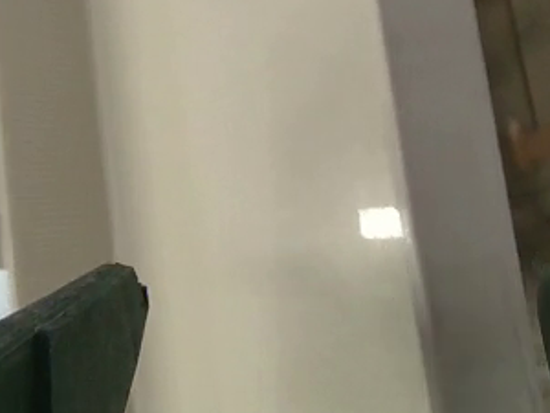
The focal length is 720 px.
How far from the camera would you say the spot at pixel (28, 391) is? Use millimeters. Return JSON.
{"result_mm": 105}
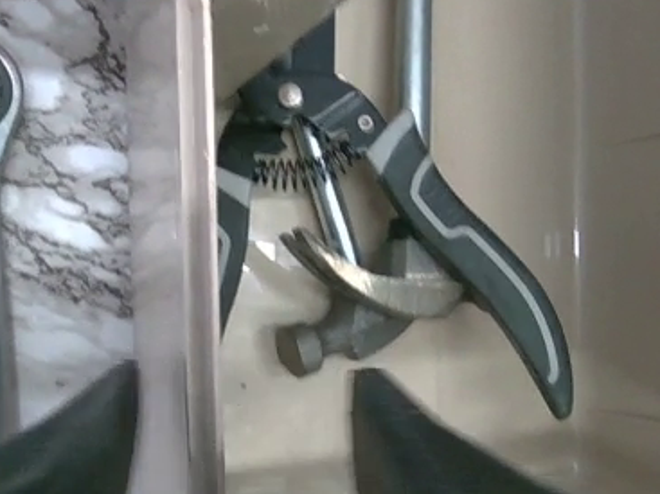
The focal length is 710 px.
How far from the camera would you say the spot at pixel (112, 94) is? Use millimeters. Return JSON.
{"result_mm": 216}
